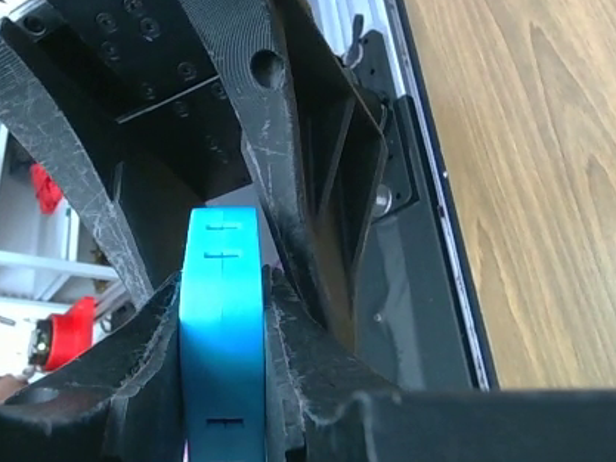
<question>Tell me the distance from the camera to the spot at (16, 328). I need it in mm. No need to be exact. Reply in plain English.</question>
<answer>That's 1004 mm.</answer>
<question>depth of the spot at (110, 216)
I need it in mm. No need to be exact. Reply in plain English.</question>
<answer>The spot at (110, 216) sits about 168 mm away.</answer>
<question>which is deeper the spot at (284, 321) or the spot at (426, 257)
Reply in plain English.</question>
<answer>It would be the spot at (426, 257).</answer>
